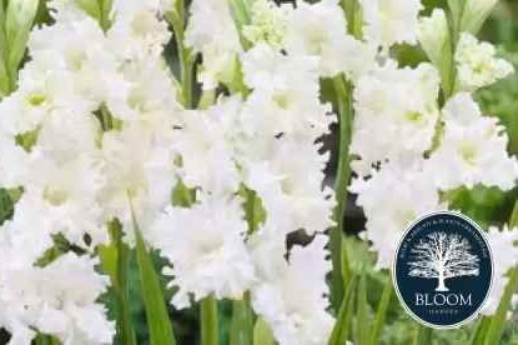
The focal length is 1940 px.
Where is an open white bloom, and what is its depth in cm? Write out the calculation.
Pixel: (205, 249)
Opposite edges: (194, 204), (217, 298)
Apparent size = √((217 - 194)² + (298 - 204)²) = 97 px
Real size ≈ 9.5 cm
Distance = focal length · real size / apparent size = 1940 · 9.5 / 97 = 190.0 cm
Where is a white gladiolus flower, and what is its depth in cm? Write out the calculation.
Pixel: (395, 115)
Opposite edges: (367, 174), (421, 64)
Apparent size = √((421 - 367)² + (174 - 64)²) = 123 px
Real size ≈ 12.3 cm
Distance = focal length · real size / apparent size = 1940 · 12.3 / 123 = 194.0 cm
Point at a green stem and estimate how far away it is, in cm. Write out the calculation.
Pixel: (340, 191)
Opposite edges: (335, 309), (345, 81)
Apparent size = √((345 - 335)² + (309 - 81)²) = 228 px
Real size ≈ 24.2 cm
Distance = focal length · real size / apparent size = 1940 · 24.2 / 228 = 205.9 cm
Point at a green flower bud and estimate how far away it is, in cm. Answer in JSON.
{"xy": [20, 23], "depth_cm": 191.7}
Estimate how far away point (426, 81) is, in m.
1.95
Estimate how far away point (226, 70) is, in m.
1.92
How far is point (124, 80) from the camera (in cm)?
189.0
